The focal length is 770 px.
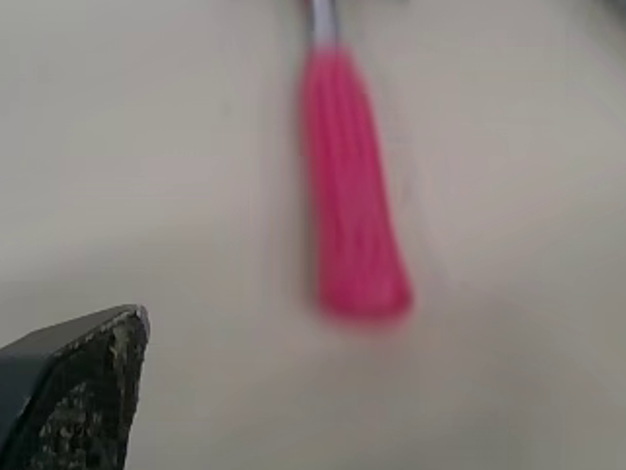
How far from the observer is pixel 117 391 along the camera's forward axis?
0.301 feet

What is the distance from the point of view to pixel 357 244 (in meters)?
0.181

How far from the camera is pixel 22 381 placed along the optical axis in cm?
7.0

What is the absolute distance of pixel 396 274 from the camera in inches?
6.85

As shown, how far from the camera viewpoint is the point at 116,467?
9.0 cm

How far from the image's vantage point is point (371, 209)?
18.8 cm

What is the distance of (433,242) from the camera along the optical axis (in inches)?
7.60

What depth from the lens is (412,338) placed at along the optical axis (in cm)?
17.2
